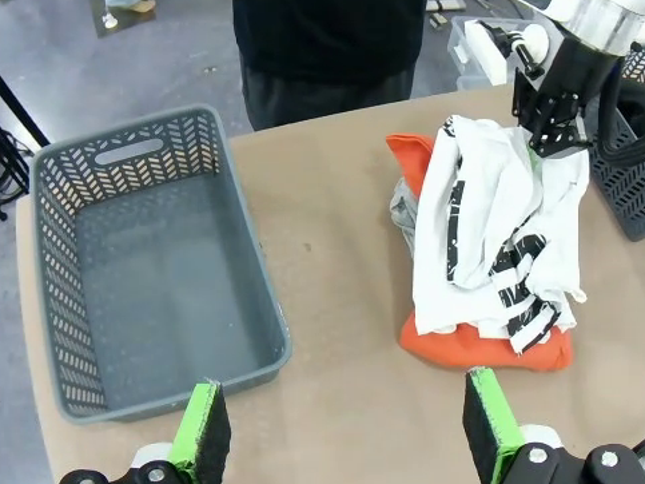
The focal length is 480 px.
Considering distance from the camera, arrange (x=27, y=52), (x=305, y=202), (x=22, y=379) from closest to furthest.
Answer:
(x=305, y=202)
(x=22, y=379)
(x=27, y=52)

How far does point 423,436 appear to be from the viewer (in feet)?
1.66

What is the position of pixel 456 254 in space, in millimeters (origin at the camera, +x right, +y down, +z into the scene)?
(140, 13, 492)

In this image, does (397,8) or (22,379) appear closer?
(397,8)

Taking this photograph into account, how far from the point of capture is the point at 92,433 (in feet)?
1.56

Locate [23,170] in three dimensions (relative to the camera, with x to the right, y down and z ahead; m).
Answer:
(-0.909, -0.213, 1.258)

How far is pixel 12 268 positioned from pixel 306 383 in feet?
4.54

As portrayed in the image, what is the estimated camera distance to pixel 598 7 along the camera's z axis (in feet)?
1.08

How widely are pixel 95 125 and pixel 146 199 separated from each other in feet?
4.40

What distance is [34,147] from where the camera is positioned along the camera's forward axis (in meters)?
1.64

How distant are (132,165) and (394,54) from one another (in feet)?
1.67

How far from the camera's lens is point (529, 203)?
491mm

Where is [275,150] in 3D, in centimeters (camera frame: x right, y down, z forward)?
(-6.4, -12.5, 64.9)

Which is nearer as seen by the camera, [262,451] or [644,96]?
[262,451]

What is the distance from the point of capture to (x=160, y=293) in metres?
0.55

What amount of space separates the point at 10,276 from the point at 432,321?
1495 mm

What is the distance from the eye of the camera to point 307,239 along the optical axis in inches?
23.50

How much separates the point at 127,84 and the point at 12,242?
0.78 meters

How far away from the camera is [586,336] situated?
570 millimetres

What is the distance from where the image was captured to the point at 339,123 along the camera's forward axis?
0.68 metres

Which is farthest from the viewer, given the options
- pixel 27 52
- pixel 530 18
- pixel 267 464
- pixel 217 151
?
pixel 530 18

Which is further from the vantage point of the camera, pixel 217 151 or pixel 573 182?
pixel 217 151

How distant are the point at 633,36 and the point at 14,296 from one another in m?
1.72
